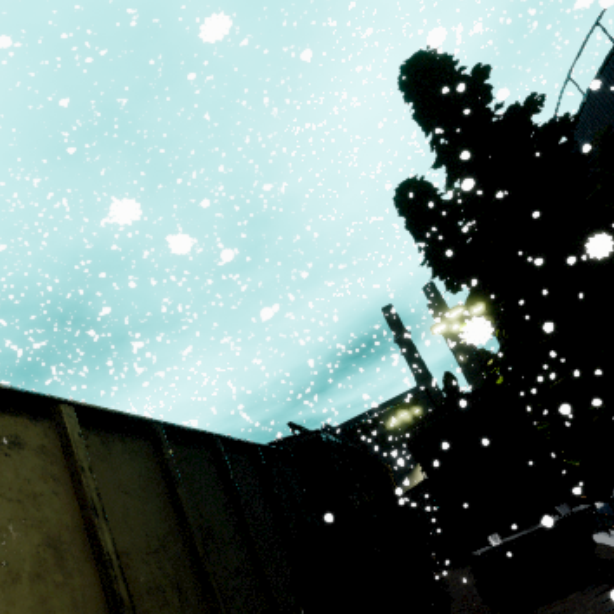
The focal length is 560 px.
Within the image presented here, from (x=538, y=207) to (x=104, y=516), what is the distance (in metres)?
15.6

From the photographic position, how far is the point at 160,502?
425 cm

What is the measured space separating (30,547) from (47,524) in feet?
0.69

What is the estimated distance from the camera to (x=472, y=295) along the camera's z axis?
951 inches

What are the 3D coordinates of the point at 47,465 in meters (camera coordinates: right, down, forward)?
(-1.61, 1.00, 3.32)

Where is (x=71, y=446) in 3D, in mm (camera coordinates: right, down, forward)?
(-1538, 932, 3509)

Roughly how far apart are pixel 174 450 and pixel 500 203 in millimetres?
15697

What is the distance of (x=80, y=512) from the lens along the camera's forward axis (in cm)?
334

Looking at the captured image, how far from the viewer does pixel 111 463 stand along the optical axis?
3934 mm

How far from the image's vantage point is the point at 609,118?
20.0 m

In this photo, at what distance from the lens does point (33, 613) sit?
261cm

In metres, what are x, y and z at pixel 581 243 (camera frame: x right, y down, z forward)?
(7.28, -1.53, 15.22)

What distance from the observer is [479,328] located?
107 inches

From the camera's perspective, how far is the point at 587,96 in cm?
2062

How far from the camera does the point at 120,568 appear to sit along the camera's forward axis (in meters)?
3.26
